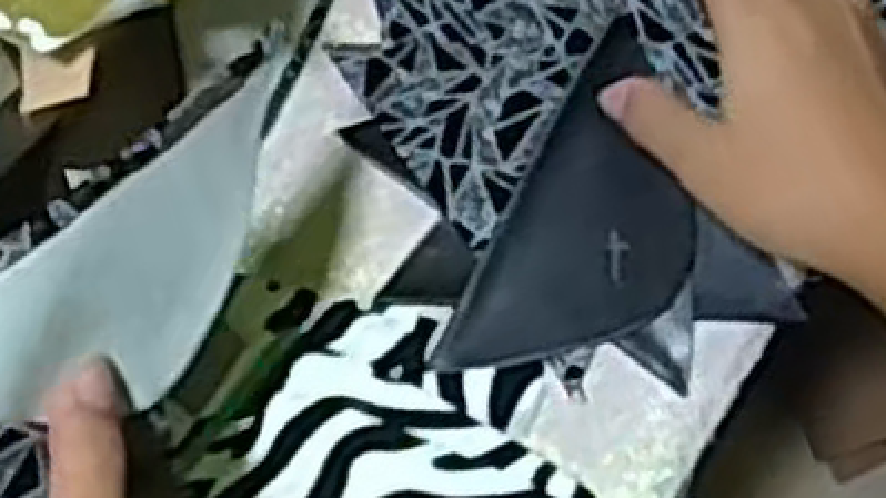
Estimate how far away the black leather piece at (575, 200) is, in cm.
56.8
